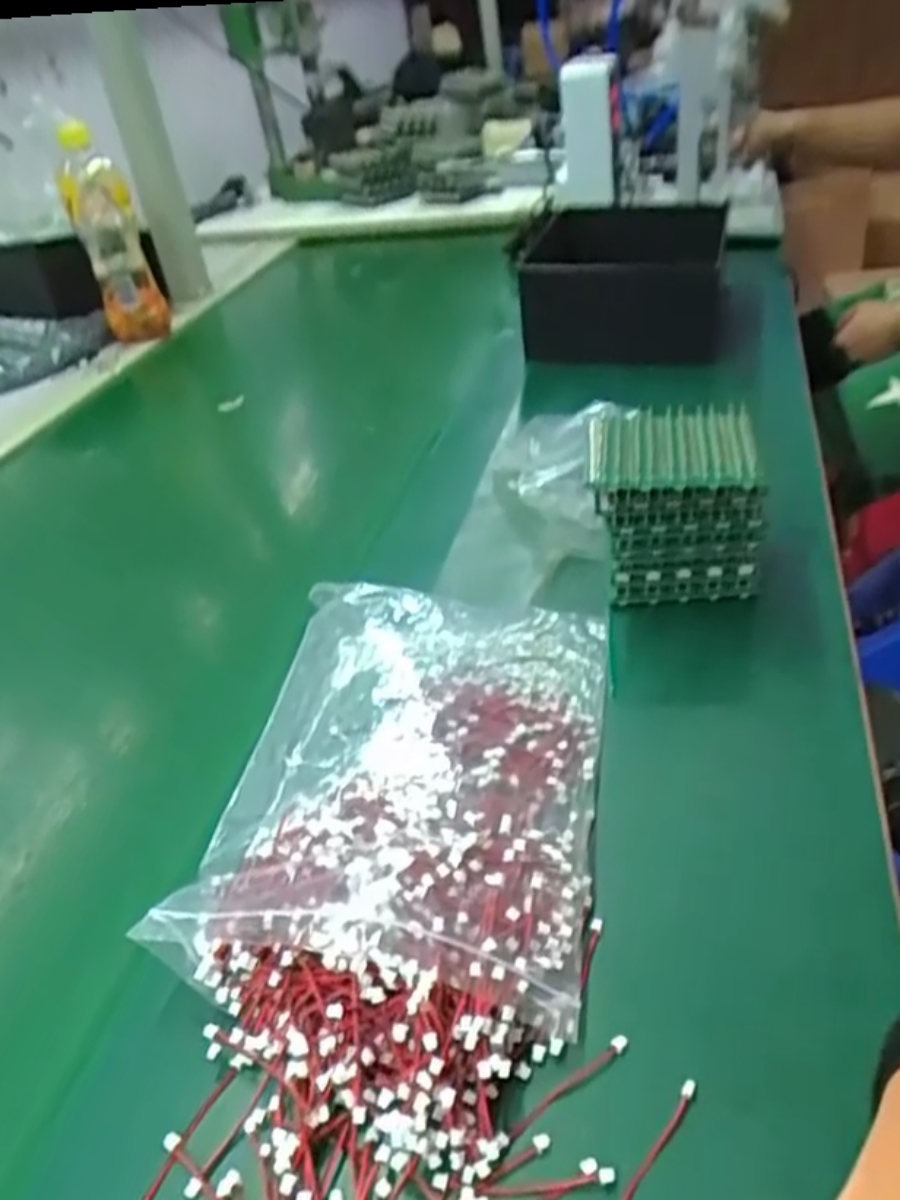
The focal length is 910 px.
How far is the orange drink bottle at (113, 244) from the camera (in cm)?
98.9
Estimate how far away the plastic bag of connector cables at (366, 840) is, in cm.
42.1
